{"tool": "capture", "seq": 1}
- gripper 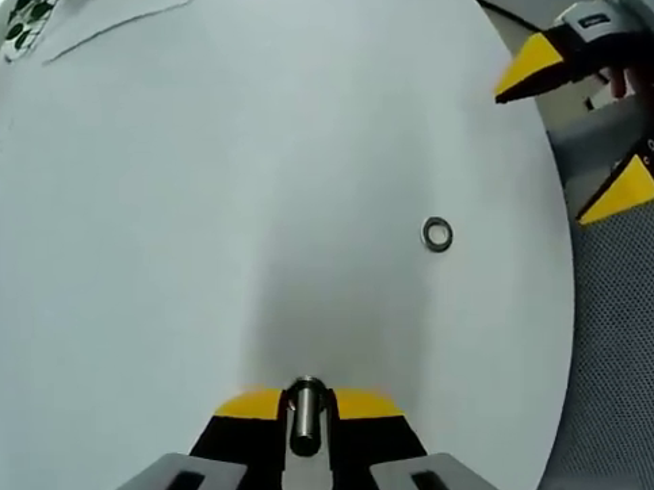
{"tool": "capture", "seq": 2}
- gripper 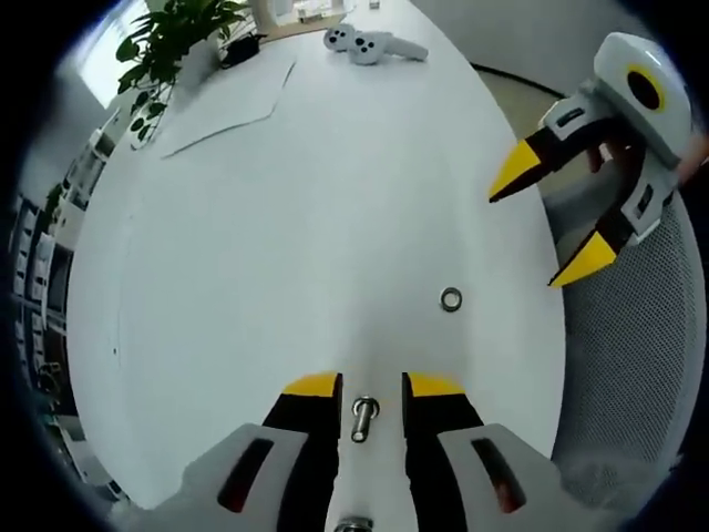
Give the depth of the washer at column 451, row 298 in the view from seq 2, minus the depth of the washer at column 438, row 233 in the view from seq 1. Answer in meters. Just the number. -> 0.028
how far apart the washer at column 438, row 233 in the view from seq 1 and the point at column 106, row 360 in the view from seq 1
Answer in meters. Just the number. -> 0.212
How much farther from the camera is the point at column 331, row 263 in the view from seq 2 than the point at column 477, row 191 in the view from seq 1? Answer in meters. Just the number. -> 0.035
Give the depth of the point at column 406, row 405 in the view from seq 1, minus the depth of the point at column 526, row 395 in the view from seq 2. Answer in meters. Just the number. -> -0.020
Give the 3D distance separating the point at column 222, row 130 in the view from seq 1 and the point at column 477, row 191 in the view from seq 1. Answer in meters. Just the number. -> 0.161
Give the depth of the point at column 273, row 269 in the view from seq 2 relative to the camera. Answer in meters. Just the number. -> 0.197
